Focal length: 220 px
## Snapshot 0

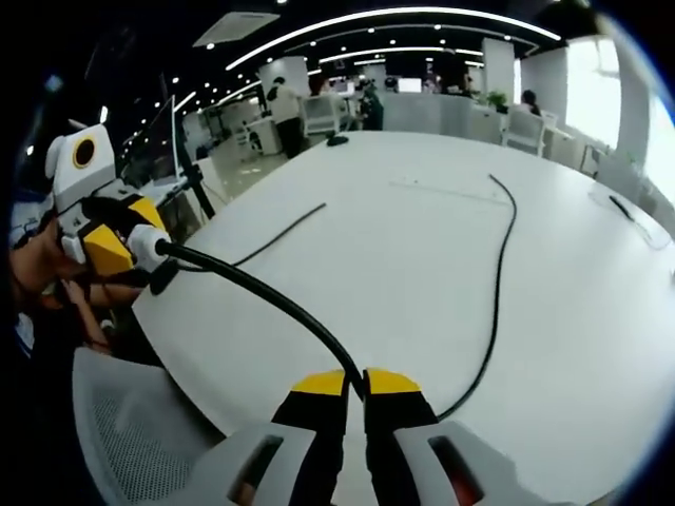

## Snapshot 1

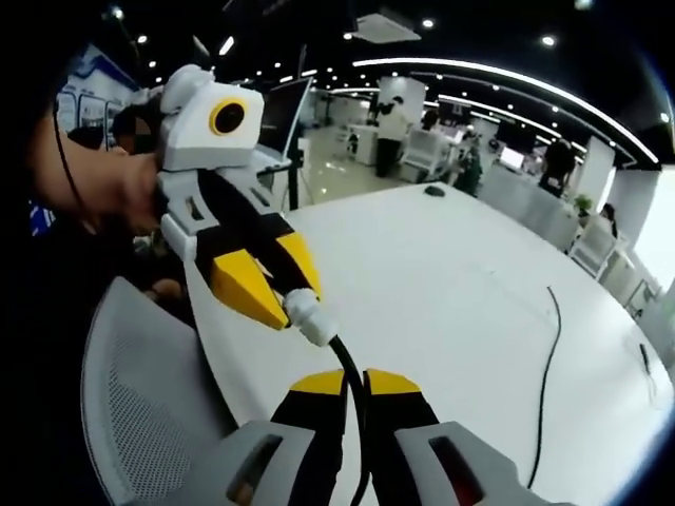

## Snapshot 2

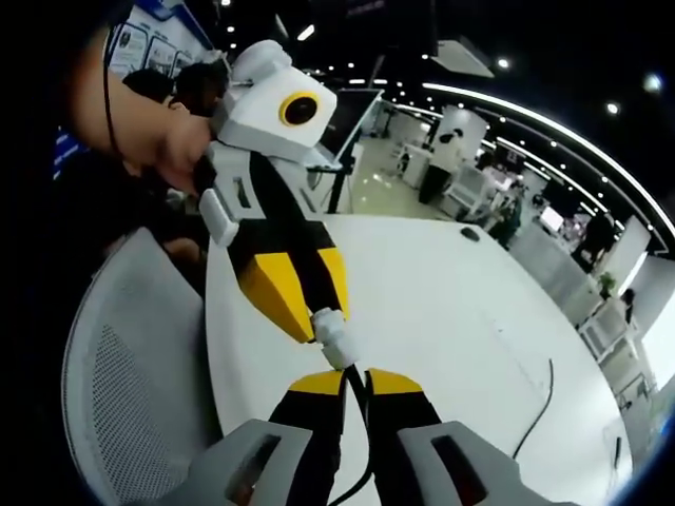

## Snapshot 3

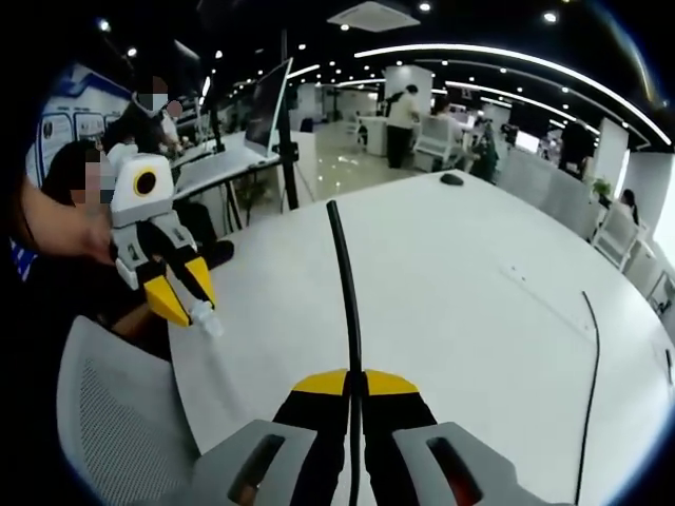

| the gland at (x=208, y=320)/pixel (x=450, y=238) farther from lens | pixel (x=450, y=238) |
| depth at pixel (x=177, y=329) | 269 mm |
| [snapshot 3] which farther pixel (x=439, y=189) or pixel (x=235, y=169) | pixel (x=439, y=189) |
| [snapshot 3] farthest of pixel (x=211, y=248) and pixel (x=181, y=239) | pixel (x=211, y=248) |
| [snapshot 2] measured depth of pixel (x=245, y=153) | 125 mm |
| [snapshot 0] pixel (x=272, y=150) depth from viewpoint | 3483 mm |
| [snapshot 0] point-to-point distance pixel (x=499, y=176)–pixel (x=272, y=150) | 3889 mm |
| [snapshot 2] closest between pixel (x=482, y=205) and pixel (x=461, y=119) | pixel (x=482, y=205) |
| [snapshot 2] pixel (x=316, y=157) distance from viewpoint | 581 mm |
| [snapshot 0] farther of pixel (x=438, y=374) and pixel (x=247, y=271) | pixel (x=247, y=271) |
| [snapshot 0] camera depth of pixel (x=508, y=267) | 282 mm |
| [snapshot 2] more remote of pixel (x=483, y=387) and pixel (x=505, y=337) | pixel (x=505, y=337) |
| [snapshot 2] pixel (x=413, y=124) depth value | 4685 mm |
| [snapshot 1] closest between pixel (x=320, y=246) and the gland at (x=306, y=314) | the gland at (x=306, y=314) |
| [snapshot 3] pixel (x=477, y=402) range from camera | 199 mm |
